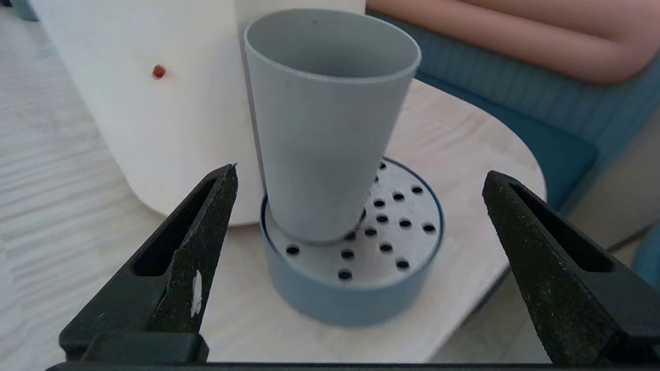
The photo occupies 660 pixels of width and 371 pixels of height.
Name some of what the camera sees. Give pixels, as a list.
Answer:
- round grey-blue drip tray (356,299)
- cup (325,129)

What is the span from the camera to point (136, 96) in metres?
0.181
